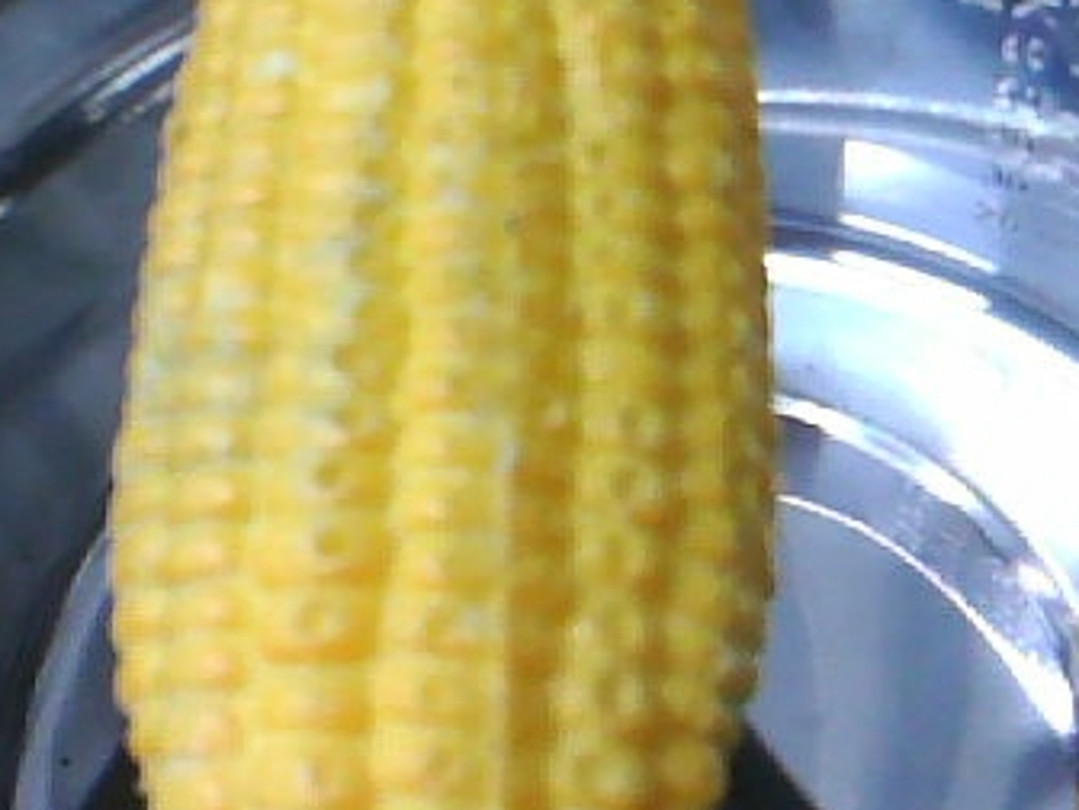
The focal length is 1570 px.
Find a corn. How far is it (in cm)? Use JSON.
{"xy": [451, 451], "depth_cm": 8.4}
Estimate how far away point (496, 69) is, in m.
0.09
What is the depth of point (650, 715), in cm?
8.3
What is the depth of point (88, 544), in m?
0.24
